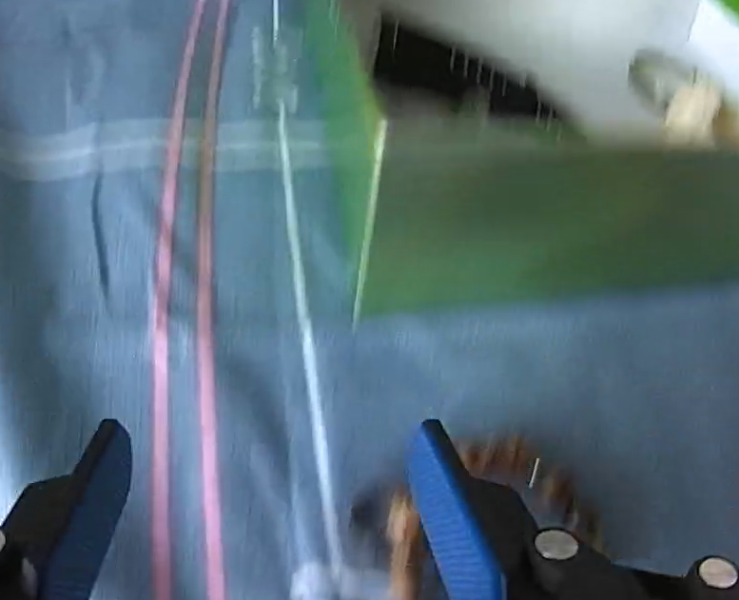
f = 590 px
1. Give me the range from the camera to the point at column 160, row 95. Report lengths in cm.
24.4 cm
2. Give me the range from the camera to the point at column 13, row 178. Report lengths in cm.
20.7 cm
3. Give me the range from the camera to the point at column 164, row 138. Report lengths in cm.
22.6 cm
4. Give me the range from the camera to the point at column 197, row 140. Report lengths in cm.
22.7 cm
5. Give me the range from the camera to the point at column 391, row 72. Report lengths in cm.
23.4 cm
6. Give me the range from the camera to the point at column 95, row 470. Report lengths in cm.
8.9 cm
